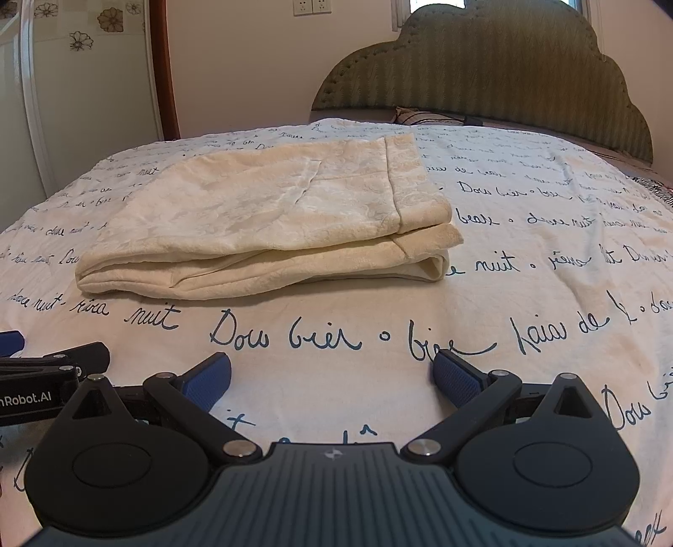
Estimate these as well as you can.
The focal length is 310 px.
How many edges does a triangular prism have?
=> A triangular prism has nine edges.
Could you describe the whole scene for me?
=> A folded cream cloth lies on a bed whose white sheet is covered in blue cursive writing. Behind it are a scalloped, striped headboard, a pale wall with outlets, and a light panel with flower designs on the left. Dark gripper jaws with blue pads are visible in the foreground.
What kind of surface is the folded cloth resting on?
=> It is resting on a bed covered with a white sheet printed with dark blue handwriting-style text.
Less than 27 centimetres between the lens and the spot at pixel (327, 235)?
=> Yes
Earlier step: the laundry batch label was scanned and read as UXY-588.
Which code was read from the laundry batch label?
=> UXY-588
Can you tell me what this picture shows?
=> A robot gripper is facing a folded cream-coloured cloth that lies on a bed with a script-patterned sheet.
